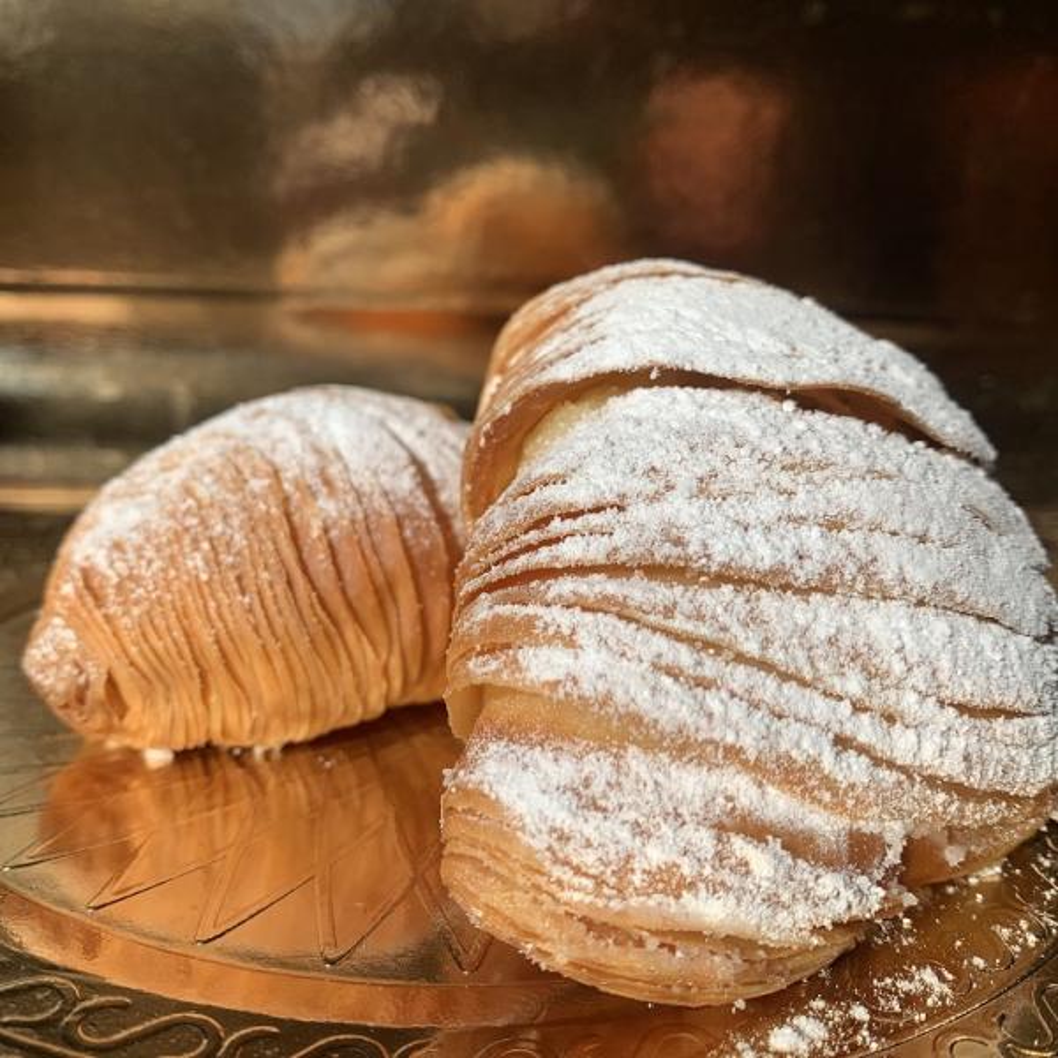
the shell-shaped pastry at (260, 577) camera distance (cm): 33.8
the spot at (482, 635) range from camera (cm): 27.5
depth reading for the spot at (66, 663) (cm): 33.6
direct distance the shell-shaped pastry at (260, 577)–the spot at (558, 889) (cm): 10.1
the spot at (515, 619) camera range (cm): 27.2
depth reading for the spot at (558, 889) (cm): 26.2
